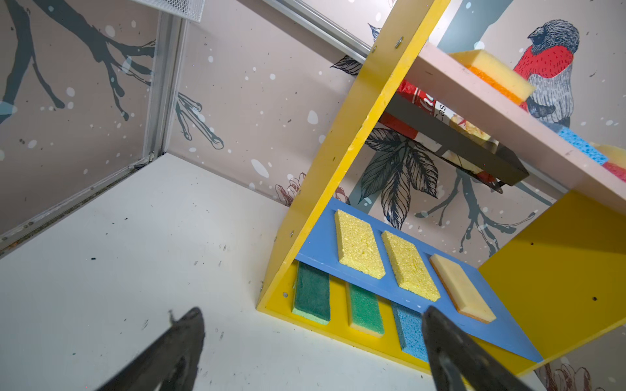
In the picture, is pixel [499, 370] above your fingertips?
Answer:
no
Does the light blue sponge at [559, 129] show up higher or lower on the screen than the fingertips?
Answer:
higher
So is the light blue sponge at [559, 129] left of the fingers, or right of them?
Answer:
right
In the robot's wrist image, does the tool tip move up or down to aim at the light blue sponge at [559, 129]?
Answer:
up
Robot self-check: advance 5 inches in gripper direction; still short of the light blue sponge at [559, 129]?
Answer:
yes
